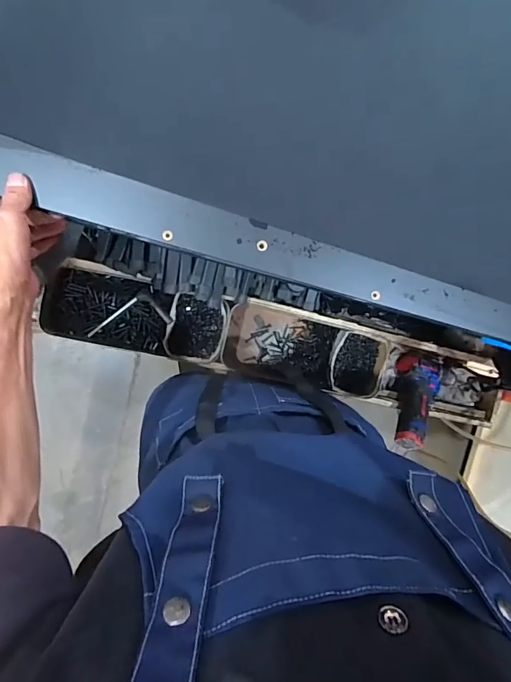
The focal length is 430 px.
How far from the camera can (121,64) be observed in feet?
2.012

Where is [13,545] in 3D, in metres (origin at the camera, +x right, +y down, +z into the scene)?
(-0.150, 0.126, 0.277)

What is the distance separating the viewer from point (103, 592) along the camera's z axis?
25.3cm

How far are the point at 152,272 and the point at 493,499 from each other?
4.404 feet

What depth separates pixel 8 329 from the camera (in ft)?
1.399

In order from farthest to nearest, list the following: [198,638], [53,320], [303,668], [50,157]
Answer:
[53,320]
[50,157]
[198,638]
[303,668]

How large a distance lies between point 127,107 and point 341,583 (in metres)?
0.672

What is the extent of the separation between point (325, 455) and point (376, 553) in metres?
0.117

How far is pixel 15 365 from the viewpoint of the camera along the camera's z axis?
0.428 metres

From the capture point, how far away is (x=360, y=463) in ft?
1.190

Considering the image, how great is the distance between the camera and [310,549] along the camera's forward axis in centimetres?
26.6

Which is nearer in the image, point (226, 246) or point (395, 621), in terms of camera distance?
point (395, 621)

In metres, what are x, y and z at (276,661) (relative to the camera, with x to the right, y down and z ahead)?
(0.010, 0.149, 0.204)

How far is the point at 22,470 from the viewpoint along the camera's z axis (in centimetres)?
40.6

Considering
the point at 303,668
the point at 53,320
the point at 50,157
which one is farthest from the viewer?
the point at 53,320

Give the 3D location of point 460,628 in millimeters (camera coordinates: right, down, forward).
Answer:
(111, 155, 232)

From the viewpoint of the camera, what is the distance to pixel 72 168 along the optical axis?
0.482 m

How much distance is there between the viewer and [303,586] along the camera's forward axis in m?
0.242

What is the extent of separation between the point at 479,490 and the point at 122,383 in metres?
1.244

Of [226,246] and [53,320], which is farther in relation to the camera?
[53,320]

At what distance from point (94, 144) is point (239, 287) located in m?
0.311

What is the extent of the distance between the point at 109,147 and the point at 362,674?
0.694 meters

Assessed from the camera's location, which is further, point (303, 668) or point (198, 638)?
point (198, 638)
